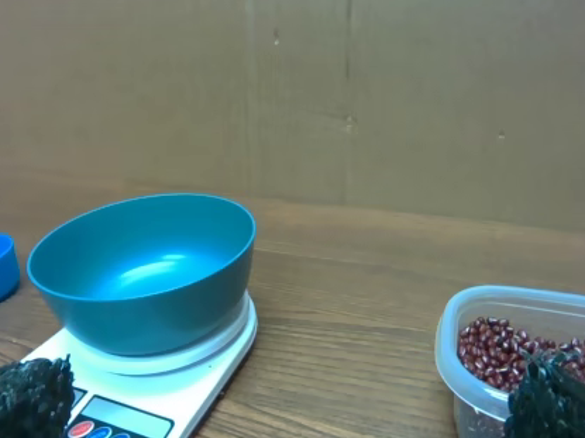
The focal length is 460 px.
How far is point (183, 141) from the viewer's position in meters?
0.719

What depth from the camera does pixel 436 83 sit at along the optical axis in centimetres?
55.8

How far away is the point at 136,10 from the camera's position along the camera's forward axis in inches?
26.16

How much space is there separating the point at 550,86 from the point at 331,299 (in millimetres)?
352

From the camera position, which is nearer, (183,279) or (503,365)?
(503,365)

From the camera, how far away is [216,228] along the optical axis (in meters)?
0.415

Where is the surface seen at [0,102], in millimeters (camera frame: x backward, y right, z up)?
(-826, -528, 212)

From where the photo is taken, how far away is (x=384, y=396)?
1.095 feet

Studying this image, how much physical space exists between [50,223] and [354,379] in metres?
0.490

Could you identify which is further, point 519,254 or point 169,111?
point 169,111

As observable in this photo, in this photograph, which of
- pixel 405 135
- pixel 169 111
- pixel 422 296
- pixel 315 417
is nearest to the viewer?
pixel 315 417

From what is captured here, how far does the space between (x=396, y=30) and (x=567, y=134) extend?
0.236m

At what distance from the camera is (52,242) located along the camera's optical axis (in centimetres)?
36.1

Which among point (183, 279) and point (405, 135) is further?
point (405, 135)

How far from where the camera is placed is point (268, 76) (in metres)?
0.630

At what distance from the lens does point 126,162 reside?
2.545 ft

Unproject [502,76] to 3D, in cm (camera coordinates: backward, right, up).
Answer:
(-53.0, 24.6, 16.7)

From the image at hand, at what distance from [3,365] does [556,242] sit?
22.80 inches

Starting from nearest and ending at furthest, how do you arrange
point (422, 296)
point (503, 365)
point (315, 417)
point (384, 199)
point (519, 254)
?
1. point (503, 365)
2. point (315, 417)
3. point (422, 296)
4. point (519, 254)
5. point (384, 199)

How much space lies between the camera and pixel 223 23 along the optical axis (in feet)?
2.049

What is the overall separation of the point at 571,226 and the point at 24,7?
0.870 metres

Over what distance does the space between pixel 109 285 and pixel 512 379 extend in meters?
0.323

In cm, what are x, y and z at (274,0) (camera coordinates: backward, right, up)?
(-58.9, -2.4, 28.3)
